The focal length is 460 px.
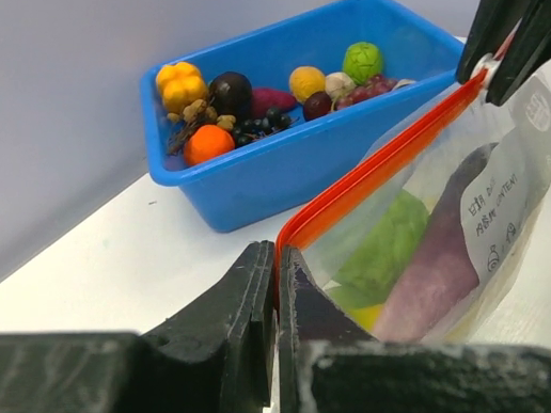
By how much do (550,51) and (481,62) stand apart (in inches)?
1.16

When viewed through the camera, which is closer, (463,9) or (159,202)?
(159,202)

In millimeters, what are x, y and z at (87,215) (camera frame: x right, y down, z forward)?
(-283, 13, 708)

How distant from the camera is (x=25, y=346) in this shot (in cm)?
3.5

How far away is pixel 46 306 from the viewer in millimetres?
573

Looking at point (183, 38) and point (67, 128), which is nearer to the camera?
point (67, 128)

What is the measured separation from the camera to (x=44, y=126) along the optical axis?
0.641 meters

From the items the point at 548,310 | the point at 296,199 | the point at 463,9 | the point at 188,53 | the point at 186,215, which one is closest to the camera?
the point at 548,310

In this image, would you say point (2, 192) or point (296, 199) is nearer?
point (296, 199)

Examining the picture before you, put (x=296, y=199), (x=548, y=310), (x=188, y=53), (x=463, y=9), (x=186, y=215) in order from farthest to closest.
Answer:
(x=463, y=9), (x=188, y=53), (x=186, y=215), (x=296, y=199), (x=548, y=310)

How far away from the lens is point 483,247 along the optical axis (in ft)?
0.654

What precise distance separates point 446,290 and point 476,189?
1.90 inches

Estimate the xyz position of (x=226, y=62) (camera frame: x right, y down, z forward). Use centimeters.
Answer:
(-7.4, -22.1, 70.9)

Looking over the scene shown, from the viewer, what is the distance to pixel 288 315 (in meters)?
0.089

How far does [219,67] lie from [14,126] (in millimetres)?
294

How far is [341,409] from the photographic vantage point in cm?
3.1

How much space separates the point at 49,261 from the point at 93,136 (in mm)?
192

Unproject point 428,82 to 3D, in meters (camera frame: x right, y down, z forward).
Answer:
(0.165, -0.133, 0.490)

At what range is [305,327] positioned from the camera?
0.082 m

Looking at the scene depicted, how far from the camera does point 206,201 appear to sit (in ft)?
1.738

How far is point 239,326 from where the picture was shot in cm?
8.4

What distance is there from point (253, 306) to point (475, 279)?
0.136 meters

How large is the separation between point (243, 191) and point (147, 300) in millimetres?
167
